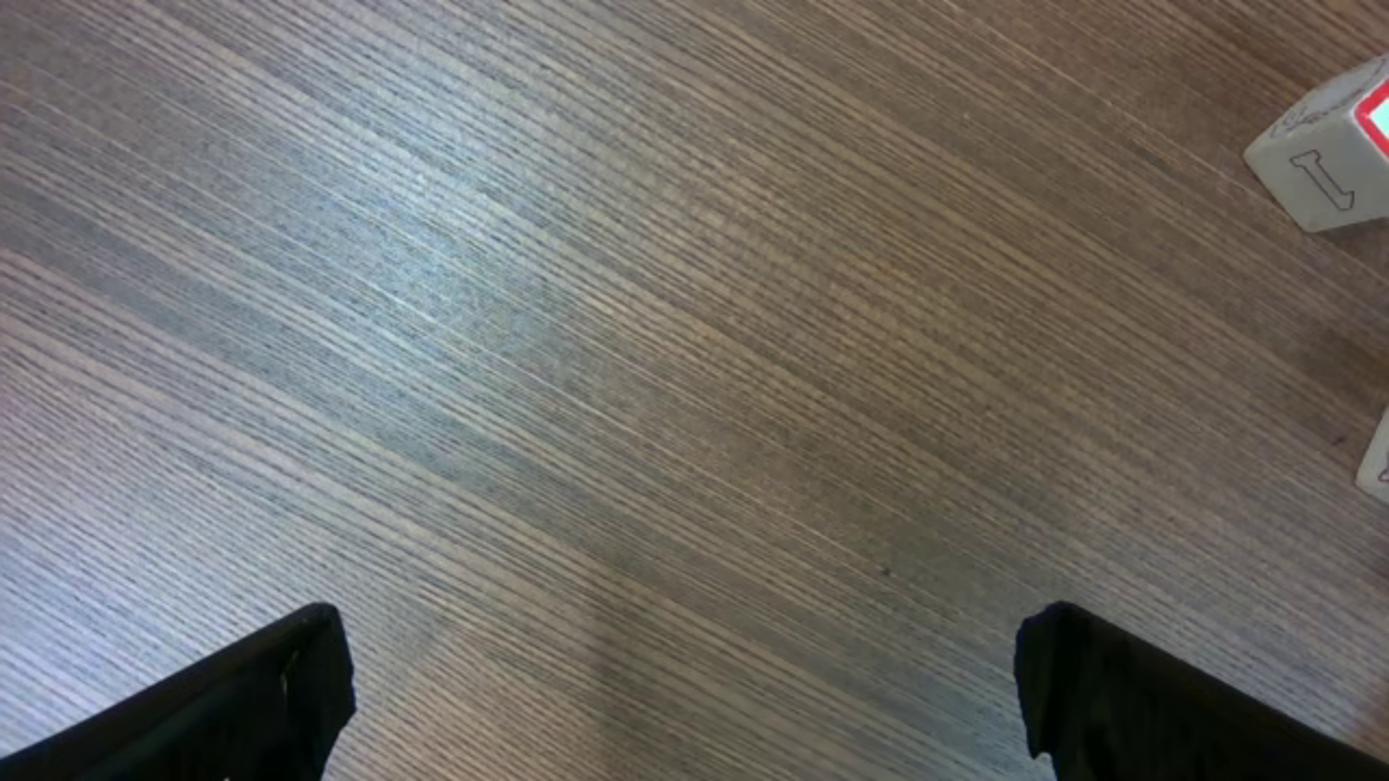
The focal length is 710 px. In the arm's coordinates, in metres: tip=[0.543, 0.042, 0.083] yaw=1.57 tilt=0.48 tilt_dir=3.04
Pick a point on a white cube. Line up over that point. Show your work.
White cube: pixel (1318, 159)
Spot straight below the gripper: (675, 524)
Gap right in the picture: about 0.161 m
Gap up in the picture: about 0.095 m
Picture right, in the arm's axes = (cos(yaw), sin(yaw)) = (cos(1.57), sin(1.57)) = (0.001, 1.000)
Picture up, in the arm's axes = (-sin(yaw), cos(yaw)) = (-1.000, 0.001)
Move = gap right * picture right + gap up * picture up = 0.161 * (0.001, 1.000) + 0.095 * (-1.000, 0.001) = (-0.095, 0.161) m
Goal = tip + move = (0.543, 0.042) + (-0.095, 0.161) = (0.448, 0.203) m
Distance to move = sqrt((-0.095)^2 + 0.161^2) = 0.187 m
Lined up already (within 0.02 m)? 0.187 >= 0.02, so no
